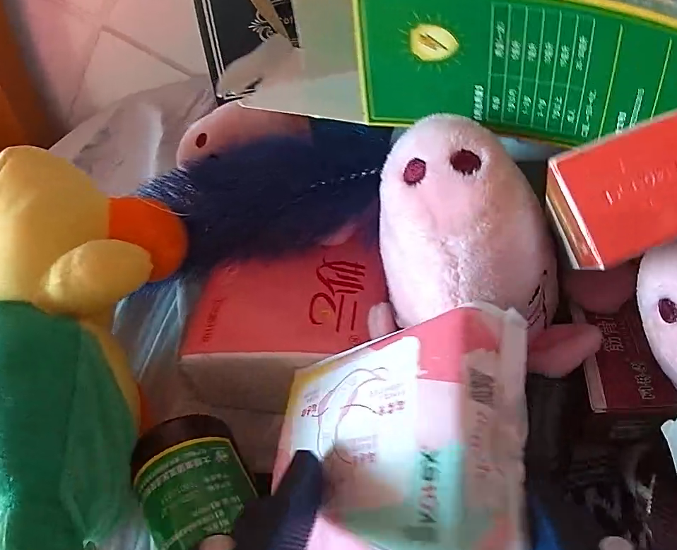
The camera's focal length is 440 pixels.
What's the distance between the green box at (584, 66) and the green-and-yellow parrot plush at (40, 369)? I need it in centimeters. 19.3
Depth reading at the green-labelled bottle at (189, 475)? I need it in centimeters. 13.3
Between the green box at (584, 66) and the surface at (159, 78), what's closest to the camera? green box at (584, 66)
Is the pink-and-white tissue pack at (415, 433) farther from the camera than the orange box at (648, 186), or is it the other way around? pink-and-white tissue pack
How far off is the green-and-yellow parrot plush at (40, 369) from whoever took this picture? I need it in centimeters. 12.2
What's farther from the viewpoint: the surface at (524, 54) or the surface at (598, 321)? surface at (598, 321)
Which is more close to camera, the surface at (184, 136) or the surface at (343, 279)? surface at (343, 279)
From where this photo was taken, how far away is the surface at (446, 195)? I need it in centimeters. 10.5
